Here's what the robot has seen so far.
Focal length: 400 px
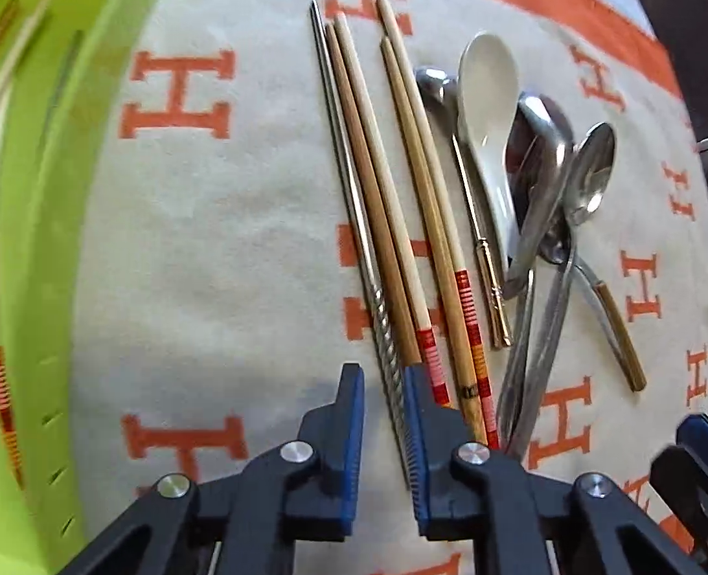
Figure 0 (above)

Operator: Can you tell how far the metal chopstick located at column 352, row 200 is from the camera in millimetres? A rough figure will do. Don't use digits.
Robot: one hundred fifty-seven millimetres
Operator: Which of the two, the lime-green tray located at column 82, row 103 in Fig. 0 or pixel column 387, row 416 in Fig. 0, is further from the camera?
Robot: pixel column 387, row 416 in Fig. 0
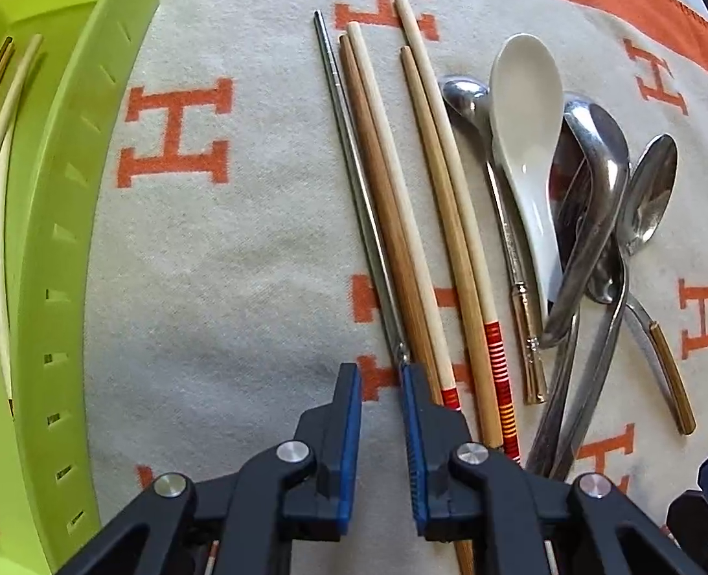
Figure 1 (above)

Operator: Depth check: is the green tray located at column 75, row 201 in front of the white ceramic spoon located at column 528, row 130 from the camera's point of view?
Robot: yes
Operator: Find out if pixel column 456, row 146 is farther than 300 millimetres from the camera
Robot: no
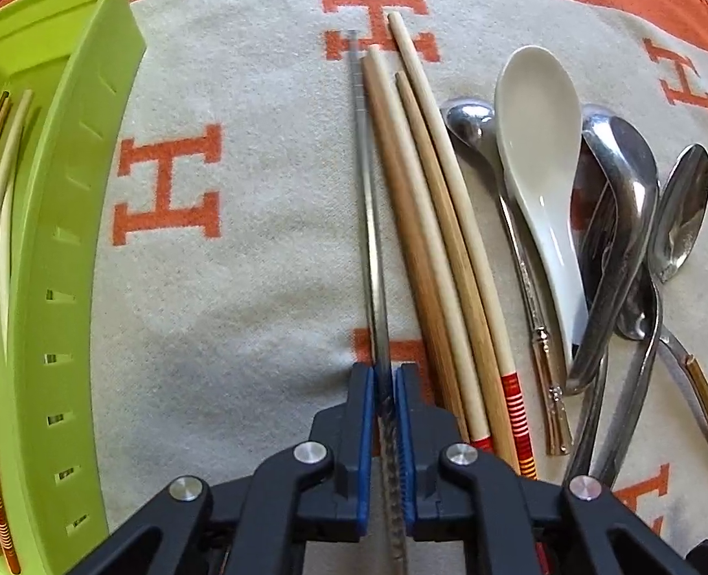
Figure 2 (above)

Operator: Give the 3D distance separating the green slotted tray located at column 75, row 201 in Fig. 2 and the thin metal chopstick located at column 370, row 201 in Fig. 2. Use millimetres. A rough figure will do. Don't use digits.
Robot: one hundred six millimetres
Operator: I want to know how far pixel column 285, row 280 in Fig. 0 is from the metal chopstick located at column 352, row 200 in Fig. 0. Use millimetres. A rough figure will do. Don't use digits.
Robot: forty-two millimetres
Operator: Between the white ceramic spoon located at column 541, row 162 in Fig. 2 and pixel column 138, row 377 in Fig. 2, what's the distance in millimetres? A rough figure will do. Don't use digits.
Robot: one hundred sixty-five millimetres
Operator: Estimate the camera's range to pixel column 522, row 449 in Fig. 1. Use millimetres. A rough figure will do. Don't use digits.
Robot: one hundred forty-six millimetres
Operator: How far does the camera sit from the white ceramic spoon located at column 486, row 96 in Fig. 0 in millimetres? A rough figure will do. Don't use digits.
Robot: one hundred sixty-four millimetres
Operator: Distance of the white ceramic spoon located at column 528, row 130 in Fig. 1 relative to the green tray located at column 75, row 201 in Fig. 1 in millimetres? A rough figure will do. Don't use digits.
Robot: one hundred seventy-two millimetres
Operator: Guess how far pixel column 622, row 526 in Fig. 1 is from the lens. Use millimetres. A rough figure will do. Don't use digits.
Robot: fifty-three millimetres
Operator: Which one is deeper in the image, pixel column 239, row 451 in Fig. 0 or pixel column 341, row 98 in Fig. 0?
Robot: pixel column 341, row 98 in Fig. 0
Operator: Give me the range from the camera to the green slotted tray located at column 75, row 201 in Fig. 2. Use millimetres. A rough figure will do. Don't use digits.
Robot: one hundred thirteen millimetres
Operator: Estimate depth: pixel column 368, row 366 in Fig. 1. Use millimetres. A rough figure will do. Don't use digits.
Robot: one hundred forty millimetres
